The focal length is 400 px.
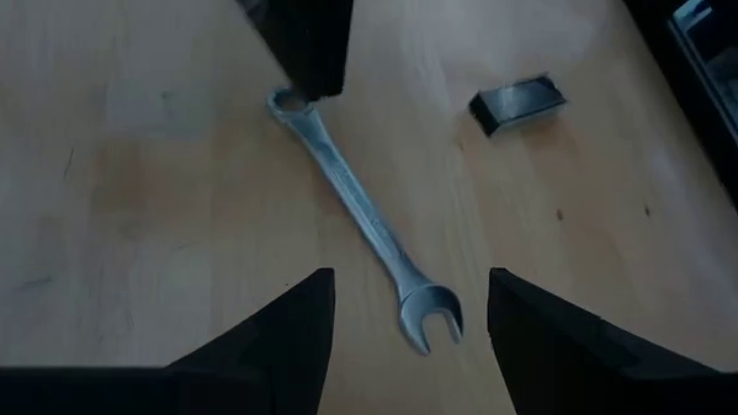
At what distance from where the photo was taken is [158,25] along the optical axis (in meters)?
0.192

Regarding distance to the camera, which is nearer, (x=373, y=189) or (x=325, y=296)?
(x=325, y=296)

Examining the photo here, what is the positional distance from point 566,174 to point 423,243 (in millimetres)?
111

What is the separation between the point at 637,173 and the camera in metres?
0.259

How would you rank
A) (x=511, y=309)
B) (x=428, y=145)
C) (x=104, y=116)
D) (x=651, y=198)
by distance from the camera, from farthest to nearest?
(x=651, y=198) → (x=428, y=145) → (x=104, y=116) → (x=511, y=309)

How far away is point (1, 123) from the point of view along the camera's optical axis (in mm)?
151

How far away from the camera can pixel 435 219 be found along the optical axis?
193 mm

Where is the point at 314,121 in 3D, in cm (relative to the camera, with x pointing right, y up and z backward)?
(-2.6, 4.2, -19.5)

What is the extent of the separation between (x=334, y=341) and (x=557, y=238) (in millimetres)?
134

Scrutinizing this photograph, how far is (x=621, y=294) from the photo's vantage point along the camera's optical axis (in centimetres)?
21.0

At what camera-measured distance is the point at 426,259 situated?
18.3 centimetres

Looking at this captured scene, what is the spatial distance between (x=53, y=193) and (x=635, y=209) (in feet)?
0.972

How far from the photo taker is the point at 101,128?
16.2 cm

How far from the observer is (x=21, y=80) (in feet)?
0.526

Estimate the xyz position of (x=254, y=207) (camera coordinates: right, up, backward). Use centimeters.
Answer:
(-4.8, 0.0, -16.8)

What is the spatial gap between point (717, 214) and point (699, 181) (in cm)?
2.6

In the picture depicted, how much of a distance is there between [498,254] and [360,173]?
0.259 ft

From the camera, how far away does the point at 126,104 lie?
17.0 centimetres

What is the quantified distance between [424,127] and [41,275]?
0.580 ft

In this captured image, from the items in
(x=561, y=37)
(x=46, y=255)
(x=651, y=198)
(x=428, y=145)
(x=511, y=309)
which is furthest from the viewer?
(x=561, y=37)

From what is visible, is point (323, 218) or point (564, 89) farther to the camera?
point (564, 89)

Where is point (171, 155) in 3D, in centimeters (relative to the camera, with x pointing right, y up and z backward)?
(-8.2, 2.2, -16.6)

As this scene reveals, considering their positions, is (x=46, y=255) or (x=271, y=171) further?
(x=271, y=171)
